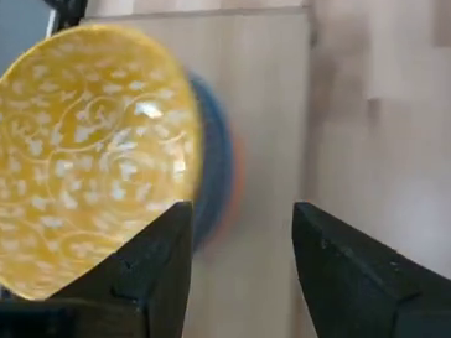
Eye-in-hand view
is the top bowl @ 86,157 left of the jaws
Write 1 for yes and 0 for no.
1
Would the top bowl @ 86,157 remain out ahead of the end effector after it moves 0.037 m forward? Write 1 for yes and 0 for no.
1
